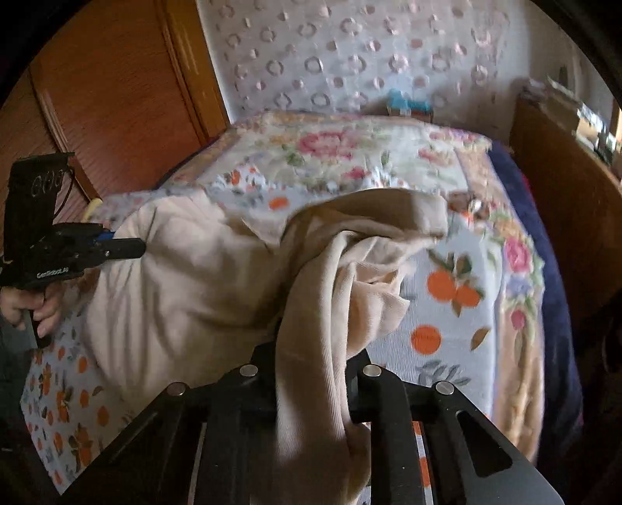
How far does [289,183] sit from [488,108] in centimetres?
161.9

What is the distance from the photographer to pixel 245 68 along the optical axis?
4.611 feet

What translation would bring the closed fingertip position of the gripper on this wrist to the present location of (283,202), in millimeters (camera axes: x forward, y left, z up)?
(545, 79, 217)

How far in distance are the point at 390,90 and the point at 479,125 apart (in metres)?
0.706

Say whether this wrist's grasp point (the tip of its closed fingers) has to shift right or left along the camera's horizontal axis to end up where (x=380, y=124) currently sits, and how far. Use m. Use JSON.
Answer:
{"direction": "right", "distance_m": 0.329}

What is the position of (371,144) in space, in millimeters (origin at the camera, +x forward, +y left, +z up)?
(856, -244, 483)

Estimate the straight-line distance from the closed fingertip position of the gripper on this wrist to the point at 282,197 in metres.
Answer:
0.614

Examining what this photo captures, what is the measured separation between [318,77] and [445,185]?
1.394 metres

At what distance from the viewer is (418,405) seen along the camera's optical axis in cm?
6.4

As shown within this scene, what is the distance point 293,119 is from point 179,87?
0.636m

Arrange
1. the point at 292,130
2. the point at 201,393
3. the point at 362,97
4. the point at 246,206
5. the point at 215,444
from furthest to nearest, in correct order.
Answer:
the point at 362,97
the point at 292,130
the point at 246,206
the point at 201,393
the point at 215,444

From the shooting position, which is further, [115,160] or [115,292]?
[115,160]

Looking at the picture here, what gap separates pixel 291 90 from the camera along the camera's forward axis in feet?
4.970

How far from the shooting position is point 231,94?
5.339 feet

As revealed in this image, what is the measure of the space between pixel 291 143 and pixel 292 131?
0.461 ft

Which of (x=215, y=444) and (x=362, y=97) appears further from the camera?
(x=362, y=97)

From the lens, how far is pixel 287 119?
110.5 centimetres

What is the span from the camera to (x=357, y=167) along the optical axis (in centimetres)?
75.8

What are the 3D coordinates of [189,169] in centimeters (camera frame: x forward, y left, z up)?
(87.7, 51.3, 41.0)

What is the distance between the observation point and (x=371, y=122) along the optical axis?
0.995 metres

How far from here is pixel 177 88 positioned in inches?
31.97

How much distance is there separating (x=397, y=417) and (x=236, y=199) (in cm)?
68.9

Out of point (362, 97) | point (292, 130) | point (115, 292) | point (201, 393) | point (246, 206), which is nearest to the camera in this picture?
point (201, 393)

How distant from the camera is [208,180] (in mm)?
814

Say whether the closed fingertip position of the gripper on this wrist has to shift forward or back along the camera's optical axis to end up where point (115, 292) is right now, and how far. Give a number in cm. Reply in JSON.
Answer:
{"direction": "forward", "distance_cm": 2.8}

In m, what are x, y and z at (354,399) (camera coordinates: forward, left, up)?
(0.070, -0.014, -0.044)
